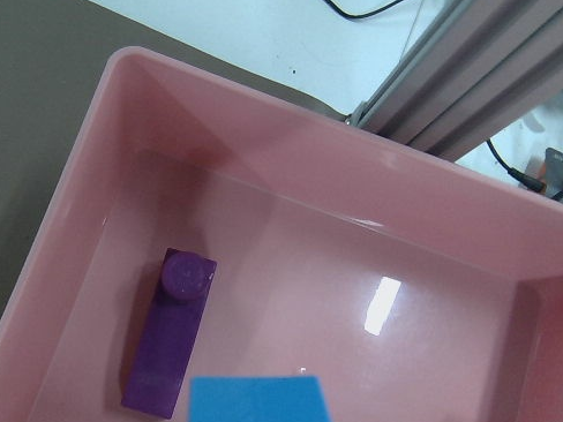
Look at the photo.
Q: Is the purple block at (186,276) wider than 6.4 cm in width?
A: no
Q: left or right: which way should the purple block at (186,276) move to be centred horizontally in the shot?
A: right
